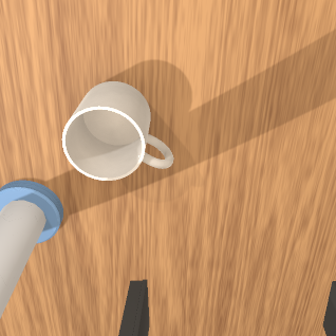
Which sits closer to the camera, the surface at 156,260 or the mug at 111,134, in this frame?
The nearer one is the mug at 111,134.
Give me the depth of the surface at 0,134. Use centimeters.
I'd say 49 cm.
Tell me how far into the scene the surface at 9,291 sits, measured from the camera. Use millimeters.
The surface at 9,291 sits about 403 mm away.
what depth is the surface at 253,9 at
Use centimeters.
Roughly 41 cm from the viewpoint.
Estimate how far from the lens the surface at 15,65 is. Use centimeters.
It's 45 cm away.
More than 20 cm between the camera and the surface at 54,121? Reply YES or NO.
YES
